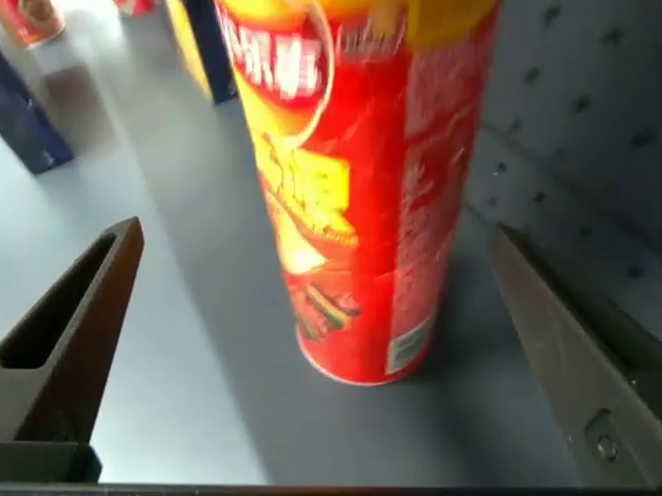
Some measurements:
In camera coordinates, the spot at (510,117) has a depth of 0.22 m.
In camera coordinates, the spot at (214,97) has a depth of 0.37 m.
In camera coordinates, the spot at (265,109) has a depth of 0.11 m.
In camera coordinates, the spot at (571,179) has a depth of 0.21 m.
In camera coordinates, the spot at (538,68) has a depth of 0.19 m.
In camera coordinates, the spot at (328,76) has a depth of 0.10 m.
